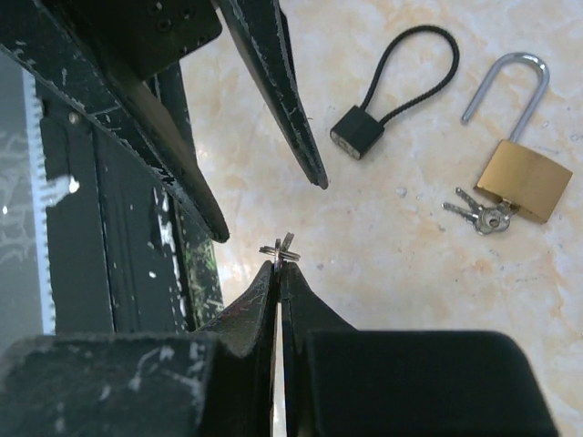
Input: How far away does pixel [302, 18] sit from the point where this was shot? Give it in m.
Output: Pixel [302, 18] sits about 0.331 m away.
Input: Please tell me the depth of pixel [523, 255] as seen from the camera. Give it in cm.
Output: I'd say 27.3 cm.
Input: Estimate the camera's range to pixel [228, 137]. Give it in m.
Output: Approximately 0.320 m.
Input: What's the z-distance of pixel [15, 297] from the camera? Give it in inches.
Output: The camera is 12.4 in from pixel [15, 297].
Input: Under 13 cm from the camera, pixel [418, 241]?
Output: nope
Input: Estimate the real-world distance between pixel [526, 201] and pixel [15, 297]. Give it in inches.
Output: Roughly 17.0 in.
